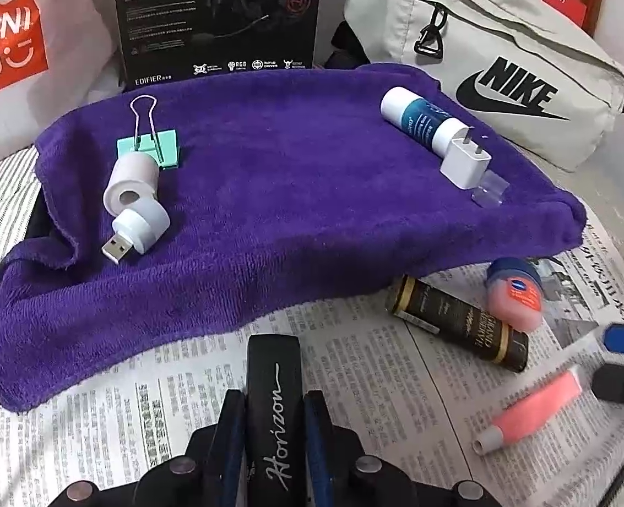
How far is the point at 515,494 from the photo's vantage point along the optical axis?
98mm

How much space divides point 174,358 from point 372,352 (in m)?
0.09

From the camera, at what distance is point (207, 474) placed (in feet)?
0.22

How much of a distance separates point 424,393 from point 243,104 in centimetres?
25.2

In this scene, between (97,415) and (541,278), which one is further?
(541,278)

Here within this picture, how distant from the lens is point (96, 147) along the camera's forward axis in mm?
209

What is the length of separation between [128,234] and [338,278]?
9.9cm

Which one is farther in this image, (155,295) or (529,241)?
(529,241)

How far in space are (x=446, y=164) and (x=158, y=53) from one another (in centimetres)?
30.0

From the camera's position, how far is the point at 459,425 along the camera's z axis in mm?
121

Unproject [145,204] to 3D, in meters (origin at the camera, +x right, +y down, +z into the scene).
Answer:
(-0.080, -0.027, 0.150)

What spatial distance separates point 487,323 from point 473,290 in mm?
30

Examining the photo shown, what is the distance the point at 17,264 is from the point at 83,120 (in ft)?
0.53

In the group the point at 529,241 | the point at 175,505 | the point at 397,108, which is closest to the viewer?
the point at 175,505

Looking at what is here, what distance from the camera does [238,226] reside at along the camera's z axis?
0.17m

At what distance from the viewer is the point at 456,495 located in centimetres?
5.9

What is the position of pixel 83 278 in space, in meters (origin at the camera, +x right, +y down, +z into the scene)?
(-0.109, 0.008, 0.136)

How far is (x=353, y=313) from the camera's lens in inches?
6.03

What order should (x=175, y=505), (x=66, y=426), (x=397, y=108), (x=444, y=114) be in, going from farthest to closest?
1. (x=397, y=108)
2. (x=444, y=114)
3. (x=66, y=426)
4. (x=175, y=505)

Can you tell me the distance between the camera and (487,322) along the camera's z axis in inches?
5.81

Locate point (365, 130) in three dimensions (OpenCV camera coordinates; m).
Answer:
(0.047, -0.105, 0.271)

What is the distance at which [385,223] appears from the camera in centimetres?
14.0

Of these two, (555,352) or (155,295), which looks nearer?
(155,295)
